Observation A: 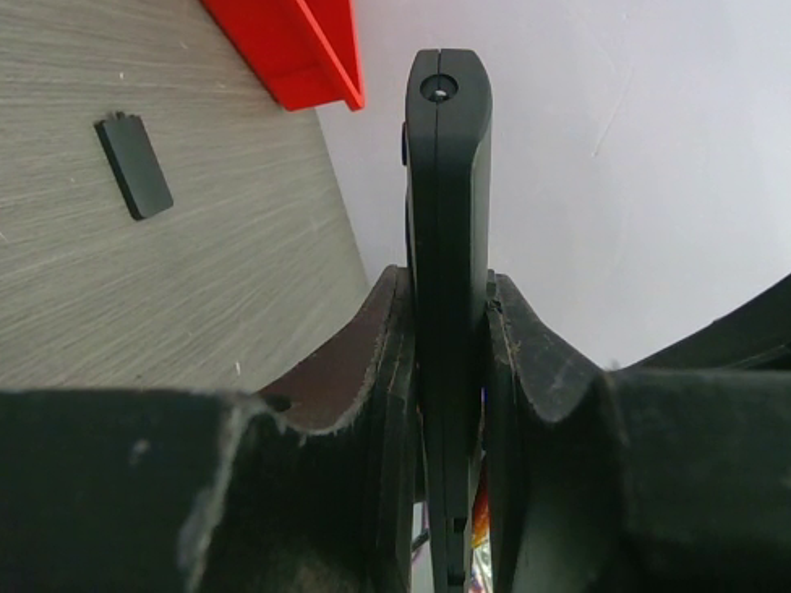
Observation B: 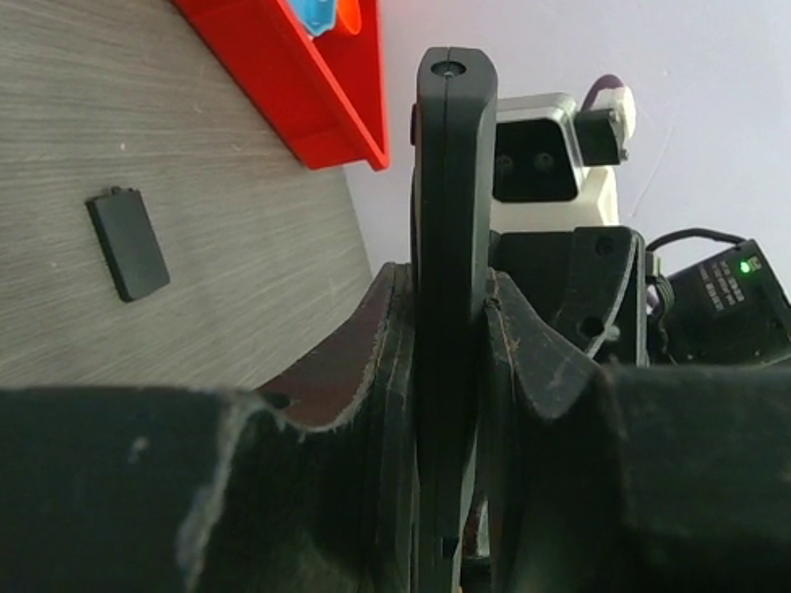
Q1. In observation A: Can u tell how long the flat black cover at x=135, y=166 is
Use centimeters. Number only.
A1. 6.1

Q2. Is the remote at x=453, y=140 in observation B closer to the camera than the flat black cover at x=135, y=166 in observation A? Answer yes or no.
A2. yes

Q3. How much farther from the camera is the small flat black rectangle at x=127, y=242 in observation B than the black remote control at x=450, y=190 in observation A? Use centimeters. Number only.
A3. 24.1

